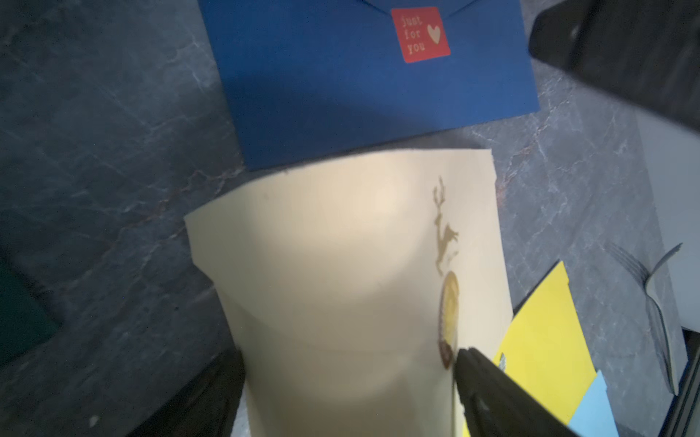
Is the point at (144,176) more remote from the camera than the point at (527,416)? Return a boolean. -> true
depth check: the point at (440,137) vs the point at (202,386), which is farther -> the point at (440,137)
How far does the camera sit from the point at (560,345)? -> 195 millimeters
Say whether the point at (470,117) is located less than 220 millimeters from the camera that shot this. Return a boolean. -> true
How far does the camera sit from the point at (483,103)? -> 157 millimeters
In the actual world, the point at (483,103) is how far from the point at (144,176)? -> 182 millimeters
